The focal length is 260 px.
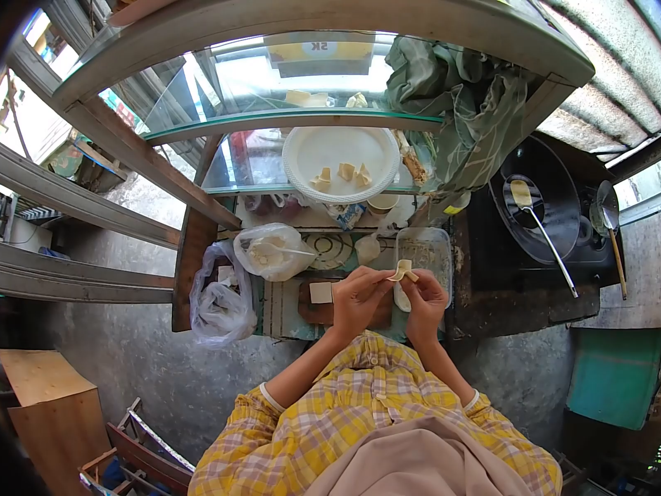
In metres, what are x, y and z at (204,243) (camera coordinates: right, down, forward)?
(-0.319, -0.011, 0.586)

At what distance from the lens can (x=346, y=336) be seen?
34.3cm

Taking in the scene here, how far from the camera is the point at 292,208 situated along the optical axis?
1.952 ft

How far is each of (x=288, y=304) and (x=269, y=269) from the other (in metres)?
0.155

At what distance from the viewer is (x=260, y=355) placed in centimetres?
132.8

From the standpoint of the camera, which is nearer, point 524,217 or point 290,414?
point 290,414

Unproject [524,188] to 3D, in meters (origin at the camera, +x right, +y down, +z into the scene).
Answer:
(0.541, -0.167, 0.549)

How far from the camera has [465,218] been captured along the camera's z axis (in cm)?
65.8

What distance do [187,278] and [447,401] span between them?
0.561m

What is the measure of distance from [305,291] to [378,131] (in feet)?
1.314

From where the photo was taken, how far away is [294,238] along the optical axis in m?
0.524

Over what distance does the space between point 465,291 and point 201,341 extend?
66.7 centimetres

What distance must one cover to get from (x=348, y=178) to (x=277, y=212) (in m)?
0.252

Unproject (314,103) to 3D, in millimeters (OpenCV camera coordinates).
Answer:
(-41, -321, 502)

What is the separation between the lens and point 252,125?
51.4 centimetres

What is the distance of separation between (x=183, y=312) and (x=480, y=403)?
0.618 metres

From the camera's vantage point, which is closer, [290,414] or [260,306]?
[290,414]

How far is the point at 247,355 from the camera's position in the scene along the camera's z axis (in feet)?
4.356

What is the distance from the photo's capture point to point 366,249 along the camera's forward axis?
2.020ft

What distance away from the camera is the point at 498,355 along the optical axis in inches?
50.96
